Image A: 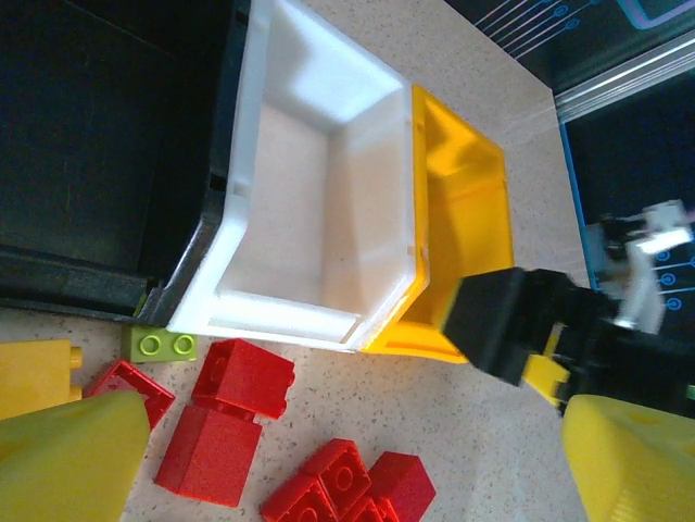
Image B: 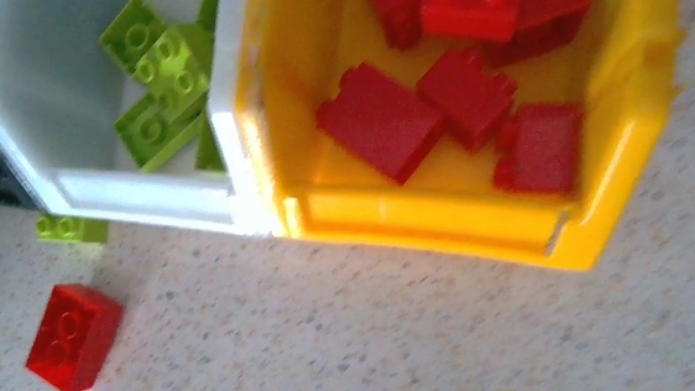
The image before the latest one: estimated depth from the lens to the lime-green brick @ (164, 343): 0.204 m
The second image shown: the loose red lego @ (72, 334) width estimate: 0.037 m
